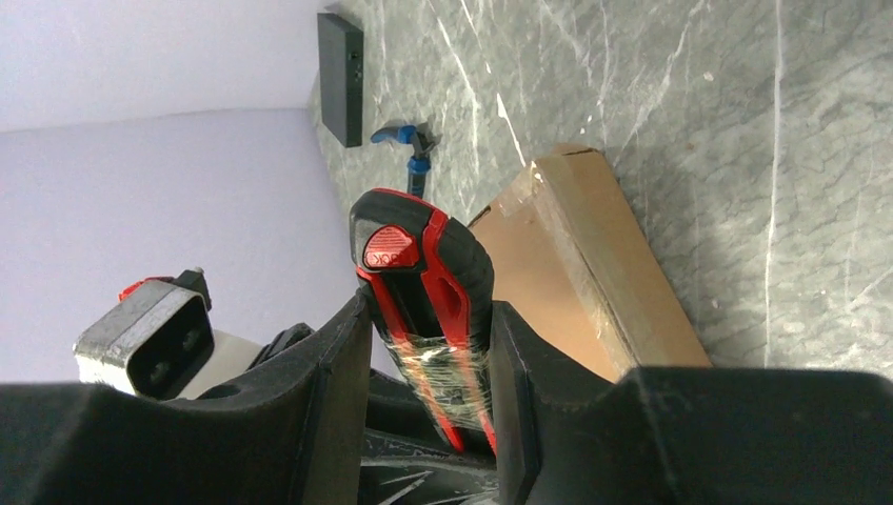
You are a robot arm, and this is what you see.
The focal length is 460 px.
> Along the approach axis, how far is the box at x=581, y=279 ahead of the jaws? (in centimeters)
8.1 centimeters
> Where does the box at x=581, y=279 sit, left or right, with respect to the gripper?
Right
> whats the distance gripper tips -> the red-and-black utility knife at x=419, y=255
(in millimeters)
31 millimeters
